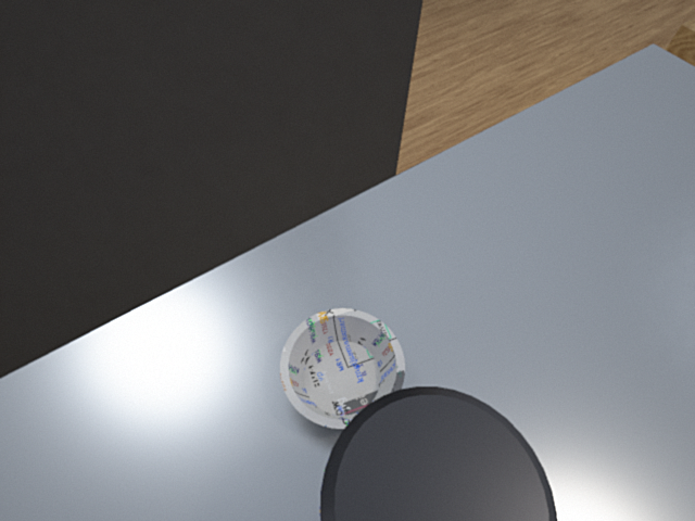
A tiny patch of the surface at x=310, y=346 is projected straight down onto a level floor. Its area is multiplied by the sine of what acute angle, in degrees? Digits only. 23
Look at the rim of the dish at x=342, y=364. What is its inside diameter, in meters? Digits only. 0.058
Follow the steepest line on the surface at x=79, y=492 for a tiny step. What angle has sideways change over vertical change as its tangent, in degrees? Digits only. 90
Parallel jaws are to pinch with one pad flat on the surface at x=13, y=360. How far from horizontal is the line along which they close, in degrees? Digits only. 0
